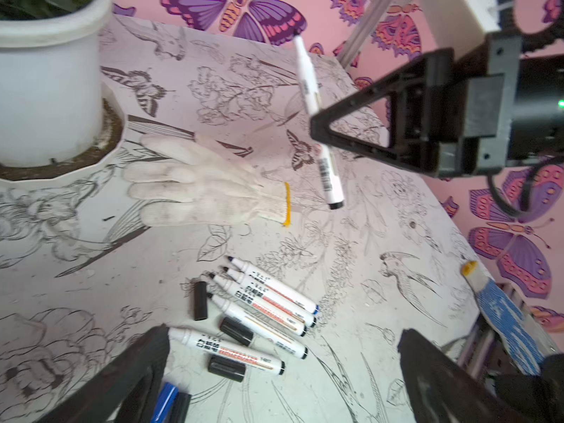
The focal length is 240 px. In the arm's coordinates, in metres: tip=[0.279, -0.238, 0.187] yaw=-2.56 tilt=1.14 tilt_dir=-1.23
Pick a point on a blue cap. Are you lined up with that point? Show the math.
Blue cap: at (164, 401)
Going straight down, the gripper lands at: (200, 366)
Offset right in the picture ≈ -0.026 m
Offset up in the picture ≈ -0.023 m
Picture right, in the arm's axes = (cos(yaw), sin(yaw)) = (cos(-2.56), sin(-2.56)) = (-0.836, -0.549)
Picture up, in the arm's axes = (-sin(yaw), cos(yaw)) = (0.549, -0.836)
Move = offset right · picture right + offset up · picture up = -0.026 · (-0.836, -0.549) + (-0.023) · (0.549, -0.836) = (0.009, 0.034) m
New position = tip + move = (0.279, -0.238) + (0.009, 0.034) = (0.288, -0.204) m
Length of the move = √(0.009² + 0.034²) = 0.035 m
Lined up (within 0.02 m)? 0.035 ≥ 0.02, so no
